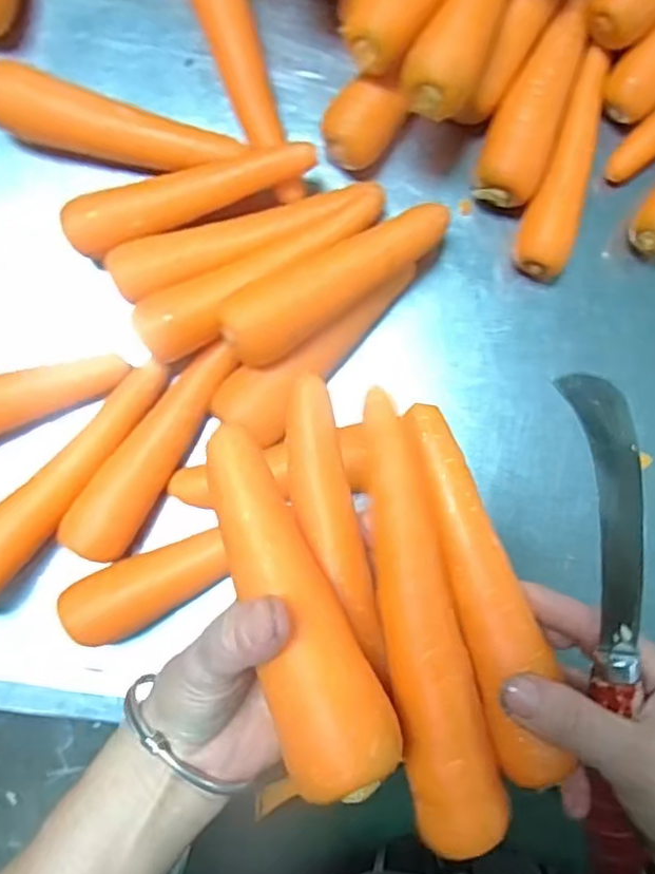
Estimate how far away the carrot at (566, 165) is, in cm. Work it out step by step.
Edges: (606, 53), (532, 278)
Real span ≈ 17.1 cm
Span in the image = √((606 − 532)² + (278 − 53)²) = 237 px
Focal length ≈ 650 px
Distance from the camera = focal length × real span ÷ span in the image = 650 × 17.1 ÷ 237 = 46.9 cm
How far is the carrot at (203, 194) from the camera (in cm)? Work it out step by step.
Edges: (66, 238), (309, 143)
Real span ≈ 17.0 cm
Span in the image = √((309 − 66)² + (238 − 143)²) = 261 px
Distance from the camera = focal length × real span ÷ span in the image = 650 × 17.0 ÷ 261 = 42.3 cm
